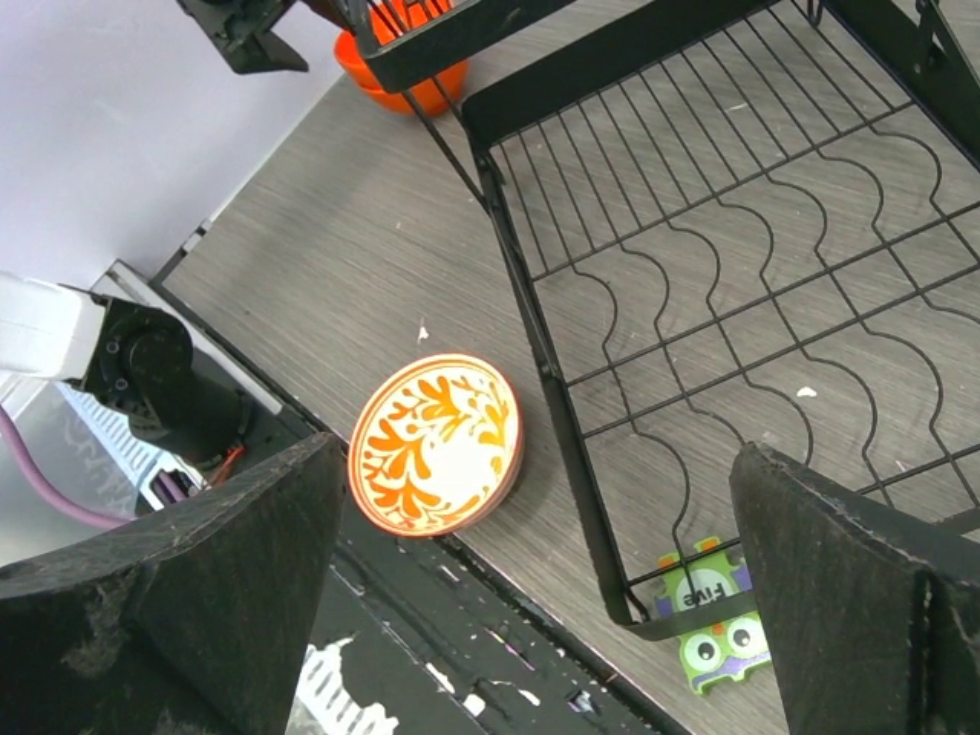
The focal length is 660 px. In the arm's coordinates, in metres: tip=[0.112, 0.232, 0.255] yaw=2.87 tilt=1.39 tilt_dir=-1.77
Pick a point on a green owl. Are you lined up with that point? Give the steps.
Green owl: at (721, 650)
Where the gripper would land if lowered vertically: (701, 611)
Gap right in the image ≈ 0.007 m
Gap up in the image ≈ -0.018 m
Image right, in the arm's axes = (cos(yaw), sin(yaw)) = (cos(2.87), sin(2.87)) = (-0.963, 0.268)
Image up, in the arm's axes = (-sin(yaw), cos(yaw)) = (-0.268, -0.963)
Move = gap right × image right + gap up × image up = 0.007 × (-0.963, 0.268) + (-0.018) × (-0.268, -0.963) = (-0.002, 0.019) m
New position = tip + move = (0.112, 0.232) + (-0.002, 0.019) = (0.110, 0.251) m
Distance to move = √((-0.002)² + 0.019²) = 0.019 m
Lined up (within 0.02 m)? 0.019 < 0.02, so yes
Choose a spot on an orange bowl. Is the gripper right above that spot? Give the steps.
Orange bowl: at (437, 443)
Where the gripper would land if lowered vertically: (701, 611)
Gap right in the image ≈ -0.163 m
Gap up in the image ≈ 0.118 m
Image right, in the arm's axes = (cos(yaw), sin(yaw)) = (cos(2.87), sin(2.87)) = (-0.963, 0.268)
Image up, in the arm's axes = (-sin(yaw), cos(yaw)) = (-0.268, -0.963)
Move = gap right × image right + gap up × image up = -0.163 × (-0.963, 0.268) + 0.118 × (-0.268, -0.963) = (0.125, -0.157) m
New position = tip + move = (0.112, 0.232) + (0.125, -0.157) = (0.237, 0.075) m
Distance to move = √(0.125² + (-0.157)²) = 0.201 m
Lined up (within 0.02 m)? 0.201 ≥ 0.02, so no
